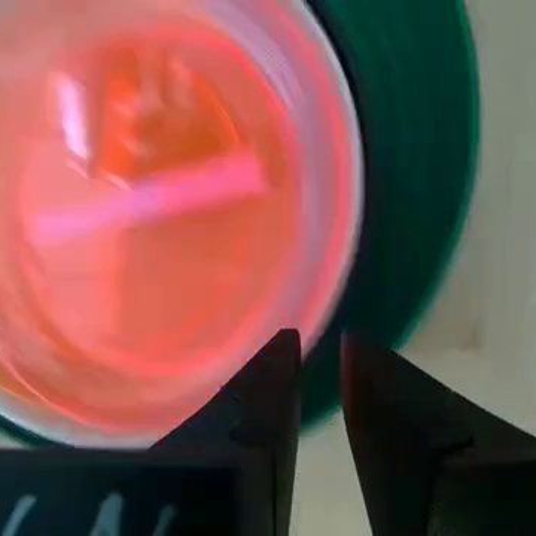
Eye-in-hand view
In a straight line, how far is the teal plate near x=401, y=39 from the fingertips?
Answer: 118mm
